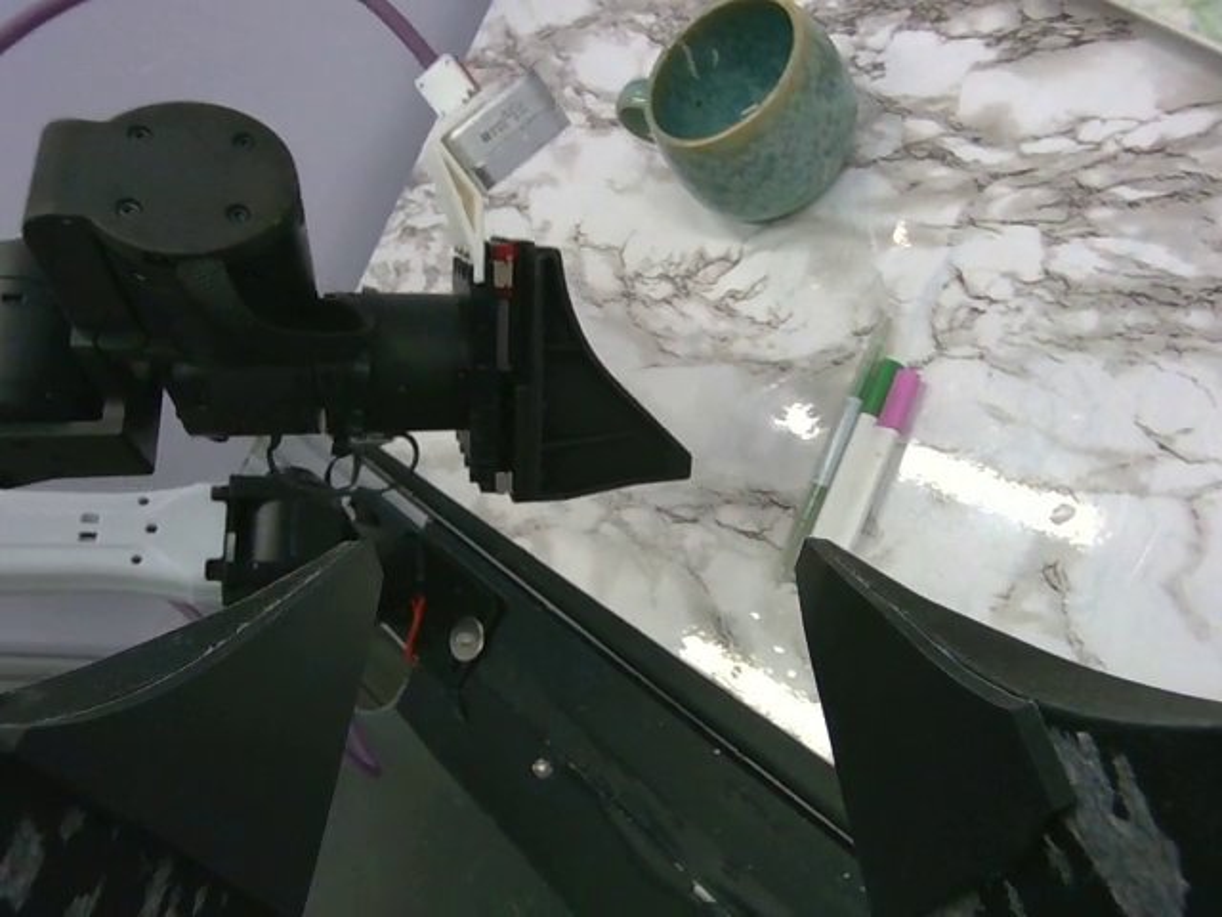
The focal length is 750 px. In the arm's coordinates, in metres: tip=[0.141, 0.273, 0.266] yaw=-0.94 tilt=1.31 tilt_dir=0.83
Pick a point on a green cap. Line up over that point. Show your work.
Green cap: at (884, 373)
Spot straight below the gripper: (928, 668)
Gap right in the image ≈ 0.004 m
Gap up in the image ≈ 0.142 m
Image right, in the arm's axes = (cos(yaw), sin(yaw)) = (cos(-0.94), sin(-0.94)) = (0.590, -0.808)
Image up, in the arm's axes = (-sin(yaw), cos(yaw)) = (0.808, 0.590)
Move = gap right · image right + gap up · image up = 0.004 · (0.590, -0.808) + 0.142 · (0.808, 0.590) = (0.117, 0.081) m
Goal = tip + move = (0.141, 0.273) + (0.117, 0.081) = (0.258, 0.354) m
Length of the move = √(0.117² + 0.081²) = 0.142 m
Lined up before the move (within 0.02 m)? 0.142 ≥ 0.02, so no
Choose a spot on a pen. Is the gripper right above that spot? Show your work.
Pen: at (842, 497)
Spot straight below the gripper: (928, 668)
Gap right in the image ≈ -0.025 m
Gap up in the image ≈ 0.083 m
Image right, in the arm's axes = (cos(yaw), sin(yaw)) = (cos(-0.94), sin(-0.94)) = (0.590, -0.808)
Image up, in the arm's axes = (-sin(yaw), cos(yaw)) = (0.808, 0.590)
Move = gap right · image right + gap up · image up = -0.025 · (0.590, -0.808) + 0.083 · (0.808, 0.590) = (0.052, 0.069) m
Goal = tip + move = (0.141, 0.273) + (0.052, 0.069) = (0.193, 0.342) m
Length of the move = √(0.052² + 0.069²) = 0.086 m
Lined up (within 0.02 m)? 0.086 ≥ 0.02, so no
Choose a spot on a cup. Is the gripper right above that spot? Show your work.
Cup: at (783, 104)
Spot straight below the gripper: (928, 668)
Gap right in the image ≈ -0.004 m
Gap up in the image ≈ 0.261 m
Image right, in the arm's axes = (cos(yaw), sin(yaw)) = (cos(-0.94), sin(-0.94)) = (0.590, -0.808)
Image up, in the arm's axes = (-sin(yaw), cos(yaw)) = (0.808, 0.590)
Move = gap right · image right + gap up · image up = -0.004 · (0.590, -0.808) + 0.261 · (0.808, 0.590) = (0.209, 0.157) m
Goal = tip + move = (0.141, 0.273) + (0.209, 0.157) = (0.350, 0.430) m
Length of the move = √(0.209² + 0.157²) = 0.261 m
Lined up (within 0.02 m)? 0.261 ≥ 0.02, so no
